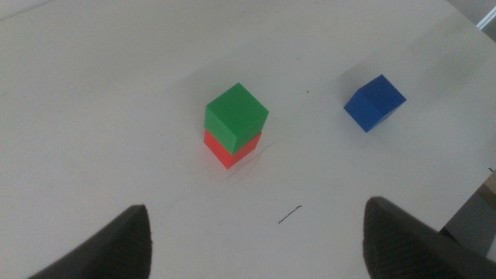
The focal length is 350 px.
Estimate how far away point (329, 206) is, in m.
0.46
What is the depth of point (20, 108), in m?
0.46
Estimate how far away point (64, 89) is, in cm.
48.9
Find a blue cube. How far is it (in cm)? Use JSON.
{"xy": [376, 100], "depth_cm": 47.8}
